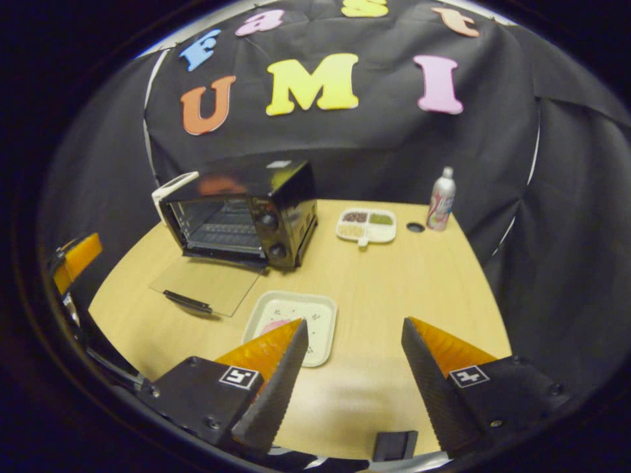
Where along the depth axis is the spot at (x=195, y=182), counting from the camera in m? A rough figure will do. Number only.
0.50
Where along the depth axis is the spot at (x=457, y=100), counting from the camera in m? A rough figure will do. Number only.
0.43
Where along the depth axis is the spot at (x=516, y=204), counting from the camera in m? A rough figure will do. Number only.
0.55
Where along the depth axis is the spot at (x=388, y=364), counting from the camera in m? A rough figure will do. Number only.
0.24
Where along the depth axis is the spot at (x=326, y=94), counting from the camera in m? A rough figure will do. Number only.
0.56
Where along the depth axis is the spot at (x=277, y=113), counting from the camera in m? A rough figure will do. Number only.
0.64
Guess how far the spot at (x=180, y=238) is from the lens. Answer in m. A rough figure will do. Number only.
0.48
